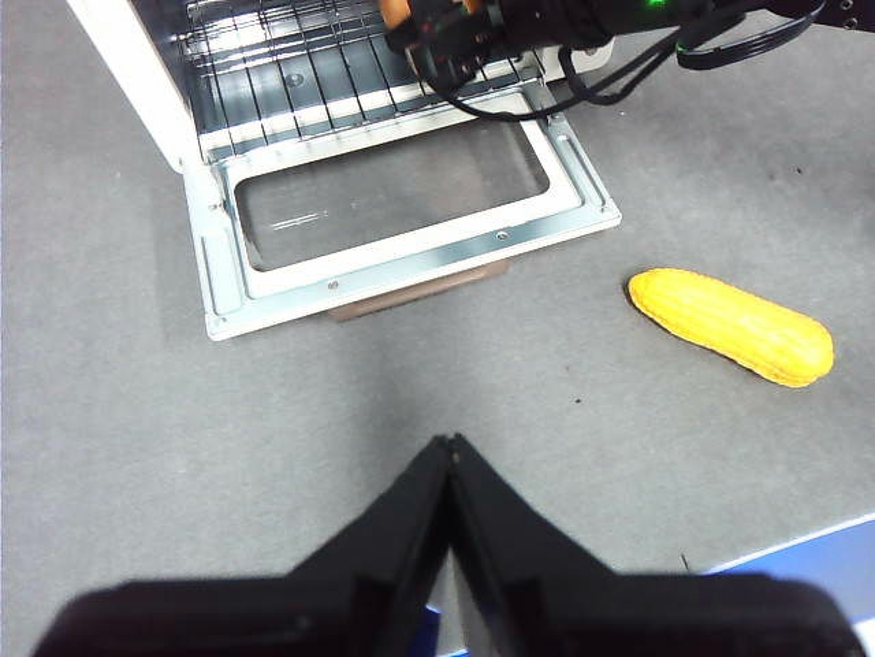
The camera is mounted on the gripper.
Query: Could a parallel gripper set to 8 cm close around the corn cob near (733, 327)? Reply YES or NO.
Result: YES
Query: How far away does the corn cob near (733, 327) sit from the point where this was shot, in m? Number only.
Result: 0.408
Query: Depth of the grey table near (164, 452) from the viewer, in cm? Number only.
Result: 42.3
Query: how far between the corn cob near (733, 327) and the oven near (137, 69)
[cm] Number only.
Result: 42.1
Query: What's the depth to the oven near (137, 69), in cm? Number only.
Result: 40.2
